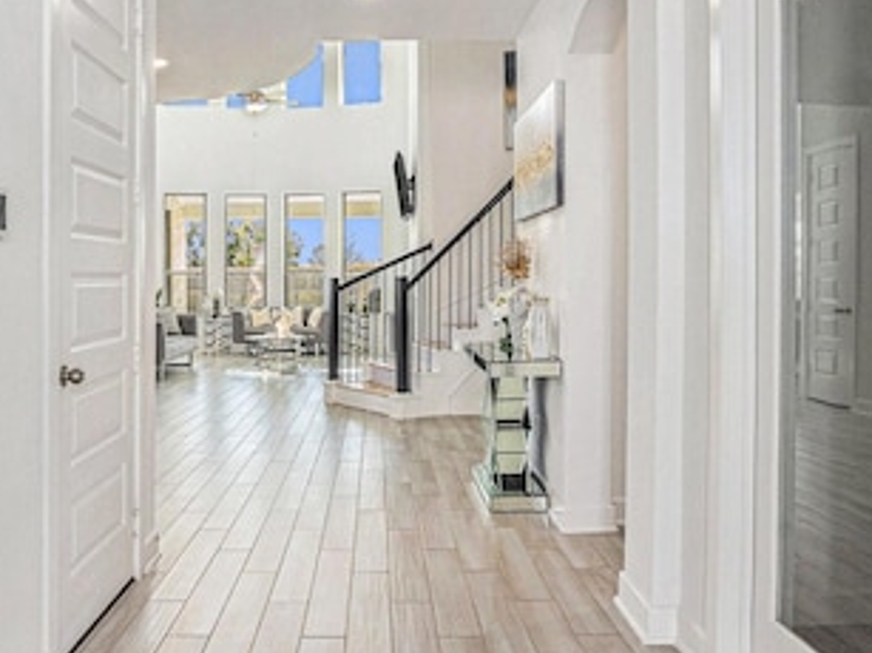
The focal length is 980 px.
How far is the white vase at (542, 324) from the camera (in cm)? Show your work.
Edges: (539, 295), (540, 360)
Real size ≈ 31.5 cm
Size in pixels = sqrt((540 - 539)^2 + (360 - 295)^2) = 65 px
Distance from the camera = focal length * real size / size in pixels = 980 * 31.5 / 65 = 474.9 cm
